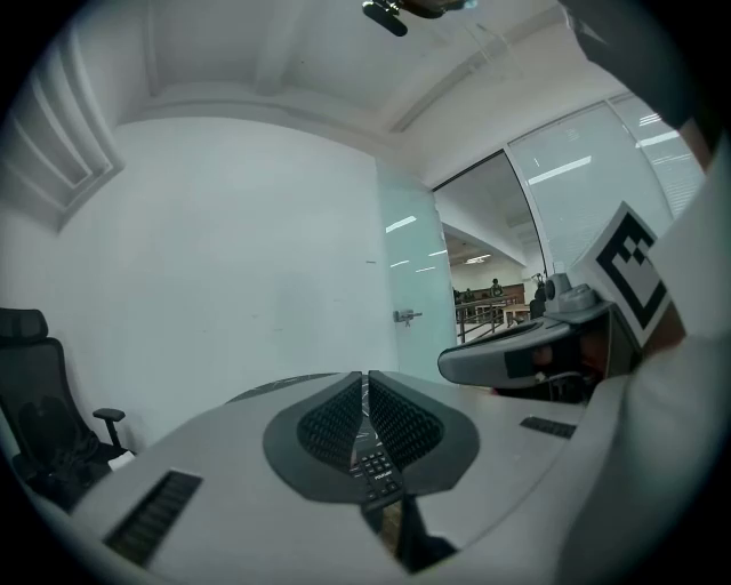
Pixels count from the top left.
I want to know how far point column 274, row 221 is from the camera.
Answer:
Approx. 938 millimeters
depth from camera for point column 511, row 371
Answer:
Approx. 75 millimeters
is point column 216, row 283 nearer to camera compared to point column 486, row 218
Write 1 for yes and 0 for no.
Answer:
1
Between point column 243, row 229 and point column 480, row 243, which is further from where the shot was taken?
Answer:
Point column 480, row 243
Looking at this photo, what's the depth of point column 350, row 182?
Answer:
Approx. 1274 millimeters
Using depth, how far is point column 243, row 229 from point column 350, row 182?
Answer:
Approx. 892 millimeters
